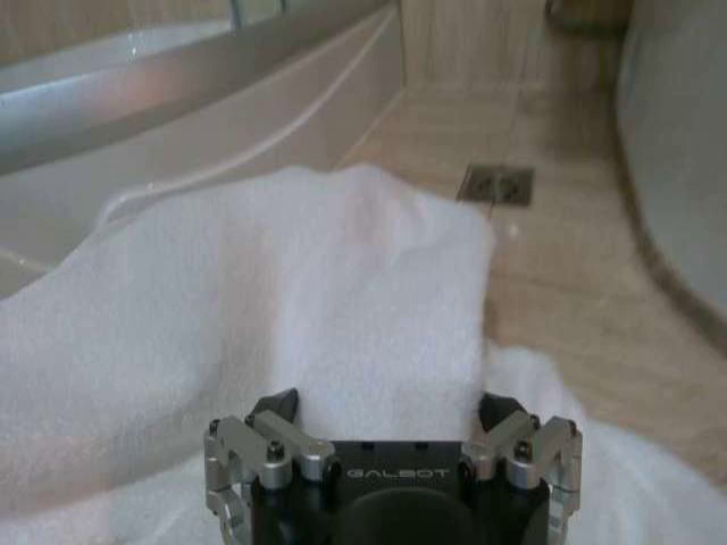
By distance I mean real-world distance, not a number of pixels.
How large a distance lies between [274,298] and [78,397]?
0.127 meters

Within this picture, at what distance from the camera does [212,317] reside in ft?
0.859

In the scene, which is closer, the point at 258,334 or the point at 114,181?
the point at 258,334

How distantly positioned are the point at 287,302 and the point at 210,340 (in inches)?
2.28

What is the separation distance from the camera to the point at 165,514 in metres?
0.212

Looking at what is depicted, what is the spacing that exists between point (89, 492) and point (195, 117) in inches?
13.82

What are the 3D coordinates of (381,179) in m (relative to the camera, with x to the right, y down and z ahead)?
(0.013, -0.074, 0.371)

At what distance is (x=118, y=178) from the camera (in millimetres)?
429

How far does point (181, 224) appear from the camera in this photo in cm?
29.5

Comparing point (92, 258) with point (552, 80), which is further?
point (552, 80)

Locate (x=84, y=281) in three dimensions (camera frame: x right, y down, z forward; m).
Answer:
(-0.218, 0.002, 0.284)

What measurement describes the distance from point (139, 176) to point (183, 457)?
1.037 ft

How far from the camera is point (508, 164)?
23.62 inches

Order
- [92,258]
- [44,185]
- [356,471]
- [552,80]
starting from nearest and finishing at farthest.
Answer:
[356,471] < [92,258] < [44,185] < [552,80]

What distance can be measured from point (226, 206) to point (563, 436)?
263mm

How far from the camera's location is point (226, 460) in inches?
5.94

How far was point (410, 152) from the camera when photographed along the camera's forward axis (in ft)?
2.201

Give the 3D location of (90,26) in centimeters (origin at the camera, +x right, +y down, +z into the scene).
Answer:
(-79.3, -53.8, 105.5)

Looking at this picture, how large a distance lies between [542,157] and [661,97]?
176 mm

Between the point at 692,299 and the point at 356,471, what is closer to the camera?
the point at 356,471

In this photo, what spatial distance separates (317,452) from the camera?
13.5 cm

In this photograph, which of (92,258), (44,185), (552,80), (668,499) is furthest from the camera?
(552,80)

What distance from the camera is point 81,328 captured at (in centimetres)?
25.4
